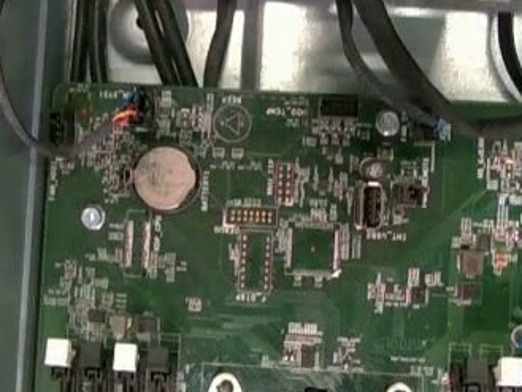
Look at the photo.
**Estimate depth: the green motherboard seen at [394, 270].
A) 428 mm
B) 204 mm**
B)

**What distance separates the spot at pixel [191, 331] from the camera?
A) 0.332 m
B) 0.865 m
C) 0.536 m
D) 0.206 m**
D)

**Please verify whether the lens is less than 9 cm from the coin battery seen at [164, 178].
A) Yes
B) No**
B)

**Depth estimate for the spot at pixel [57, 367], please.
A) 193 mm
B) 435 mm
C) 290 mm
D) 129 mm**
A)

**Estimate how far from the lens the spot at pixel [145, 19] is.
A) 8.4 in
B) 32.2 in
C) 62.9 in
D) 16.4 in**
A)

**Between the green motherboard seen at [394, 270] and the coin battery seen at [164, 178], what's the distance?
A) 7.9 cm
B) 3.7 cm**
A)

